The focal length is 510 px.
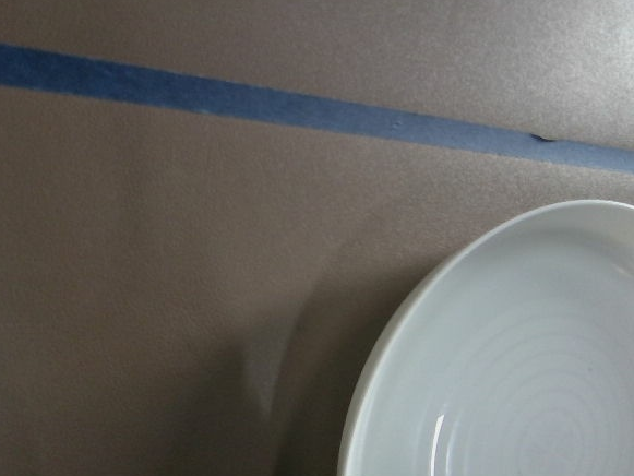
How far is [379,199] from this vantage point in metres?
0.178

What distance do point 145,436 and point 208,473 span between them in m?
0.023

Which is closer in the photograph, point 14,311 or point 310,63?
point 14,311

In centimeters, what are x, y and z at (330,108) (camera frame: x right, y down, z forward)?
(0.4, -4.2, 17.0)

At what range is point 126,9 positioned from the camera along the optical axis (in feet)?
0.464

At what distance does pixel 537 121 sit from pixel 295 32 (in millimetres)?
109

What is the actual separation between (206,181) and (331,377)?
76 millimetres

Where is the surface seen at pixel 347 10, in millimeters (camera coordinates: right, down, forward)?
(10, -75, 172)

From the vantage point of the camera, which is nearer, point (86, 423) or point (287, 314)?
point (86, 423)

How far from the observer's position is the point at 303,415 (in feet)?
0.547

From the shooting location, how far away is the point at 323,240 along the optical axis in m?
0.169

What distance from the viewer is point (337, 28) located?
0.560 ft

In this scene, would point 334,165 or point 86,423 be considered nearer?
point 86,423

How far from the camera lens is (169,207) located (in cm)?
14.6

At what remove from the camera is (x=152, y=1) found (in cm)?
14.4

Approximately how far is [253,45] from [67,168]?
0.216 ft

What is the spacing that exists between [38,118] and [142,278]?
50mm

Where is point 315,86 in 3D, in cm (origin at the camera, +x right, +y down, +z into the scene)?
(0.0, -4.9, 16.7)

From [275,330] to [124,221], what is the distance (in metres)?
0.056

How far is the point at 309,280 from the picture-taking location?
167mm

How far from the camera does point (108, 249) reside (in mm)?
139
